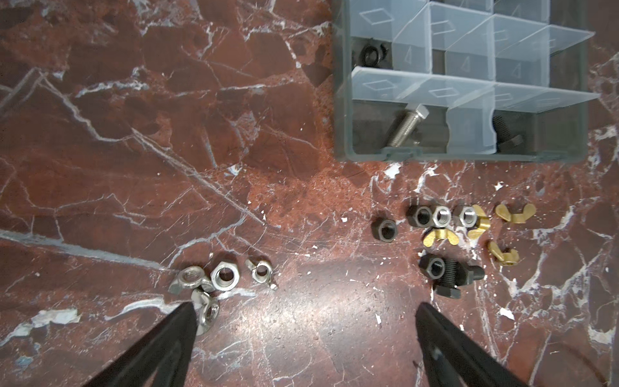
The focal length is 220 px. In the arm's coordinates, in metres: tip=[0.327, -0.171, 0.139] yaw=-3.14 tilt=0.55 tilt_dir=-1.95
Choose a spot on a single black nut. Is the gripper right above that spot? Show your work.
Single black nut: pixel (384, 231)
Spot straight below the gripper: (277, 252)
Gap right in the picture ≈ 0.121 m
Gap up in the picture ≈ 0.017 m
Picture right, in the arm's axes = (cos(yaw), sin(yaw)) = (cos(-3.14), sin(-3.14)) = (-1.000, -0.002)
Picture up, in the arm's axes = (-sin(yaw), cos(yaw)) = (0.002, -1.000)
Move = gap right × picture right + gap up × picture up = 0.121 × (-1.000, -0.002) + 0.017 × (0.002, -1.000) = (-0.121, -0.017) m
Target = tip + move = (0.327, -0.171) + (-0.121, -0.017) = (0.206, -0.188) m
Length of the move = √((-0.121)² + (-0.017)²) = 0.122 m
Lined up (within 0.02 m)? 0.122 ≥ 0.02, so no
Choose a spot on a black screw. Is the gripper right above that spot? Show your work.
Black screw: pixel (505, 135)
Spot straight below the gripper: (277, 252)
Gap right in the picture ≈ 0.272 m
Gap up in the picture ≈ 0.123 m
Picture right, in the arm's axes = (cos(yaw), sin(yaw)) = (cos(-3.14), sin(-3.14)) = (-1.000, -0.002)
Picture up, in the arm's axes = (-sin(yaw), cos(yaw)) = (0.002, -1.000)
Move = gap right × picture right + gap up × picture up = 0.272 × (-1.000, -0.002) + 0.123 × (0.002, -1.000) = (-0.272, -0.124) m
Target = tip + move = (0.327, -0.171) + (-0.272, -0.124) = (0.055, -0.295) m
Length of the move = √((-0.272)² + (-0.124)²) = 0.299 m
Lined up (within 0.02 m)? 0.299 ≥ 0.02, so no
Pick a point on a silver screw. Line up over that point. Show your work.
Silver screw: pixel (405, 129)
Spot straight below the gripper: (277, 252)
Gap right in the picture ≈ 0.135 m
Gap up in the picture ≈ 0.121 m
Picture right, in the arm's axes = (cos(yaw), sin(yaw)) = (cos(-3.14), sin(-3.14)) = (-1.000, -0.002)
Picture up, in the arm's axes = (-sin(yaw), cos(yaw)) = (0.002, -1.000)
Move = gap right × picture right + gap up × picture up = 0.135 × (-1.000, -0.002) + 0.121 × (0.002, -1.000) = (-0.135, -0.121) m
Target = tip + move = (0.327, -0.171) + (-0.135, -0.121) = (0.192, -0.292) m
Length of the move = √((-0.135)² + (-0.121)²) = 0.181 m
Lined up before the move (within 0.02 m)? 0.181 ≥ 0.02, so no
